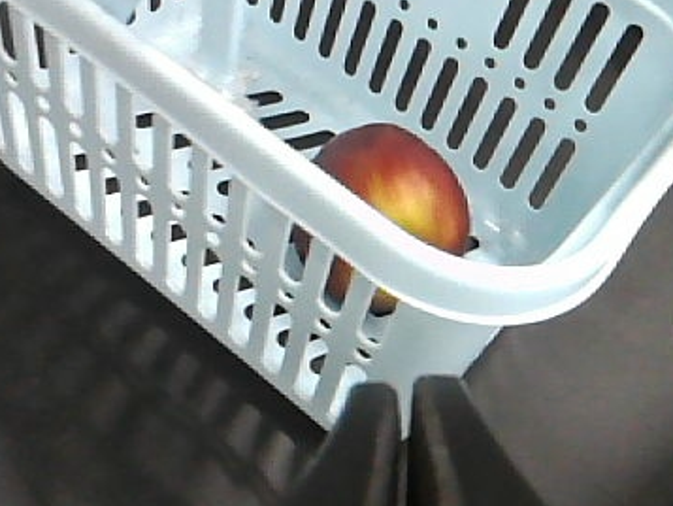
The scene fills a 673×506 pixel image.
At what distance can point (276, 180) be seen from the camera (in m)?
0.250

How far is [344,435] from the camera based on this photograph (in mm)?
100

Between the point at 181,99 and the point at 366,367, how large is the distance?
0.111 metres

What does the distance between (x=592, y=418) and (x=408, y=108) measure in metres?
0.167

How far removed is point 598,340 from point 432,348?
0.159 meters

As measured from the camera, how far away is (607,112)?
0.378m

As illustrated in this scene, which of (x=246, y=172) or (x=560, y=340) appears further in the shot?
(x=560, y=340)

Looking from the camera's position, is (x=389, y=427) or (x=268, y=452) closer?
(x=389, y=427)

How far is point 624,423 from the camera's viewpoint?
1.293 ft

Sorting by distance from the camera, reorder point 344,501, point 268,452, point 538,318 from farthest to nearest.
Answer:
point 268,452 > point 538,318 > point 344,501

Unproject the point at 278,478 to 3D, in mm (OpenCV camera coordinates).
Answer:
(-21, 82, 348)

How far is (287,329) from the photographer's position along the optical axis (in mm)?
369

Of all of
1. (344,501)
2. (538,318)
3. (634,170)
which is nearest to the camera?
(344,501)

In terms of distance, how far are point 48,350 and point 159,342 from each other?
4.0 cm

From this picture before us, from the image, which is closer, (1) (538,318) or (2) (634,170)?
(1) (538,318)

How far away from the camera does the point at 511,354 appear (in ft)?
1.323

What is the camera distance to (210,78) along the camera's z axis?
0.862 feet

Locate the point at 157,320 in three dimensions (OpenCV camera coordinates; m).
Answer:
(-0.070, 0.027, 0.378)

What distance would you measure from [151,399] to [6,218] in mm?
101

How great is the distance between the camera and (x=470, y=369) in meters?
0.394

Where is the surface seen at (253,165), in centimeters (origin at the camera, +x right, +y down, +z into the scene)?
(-2.2, -2.3, 25.1)

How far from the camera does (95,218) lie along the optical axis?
0.366 metres
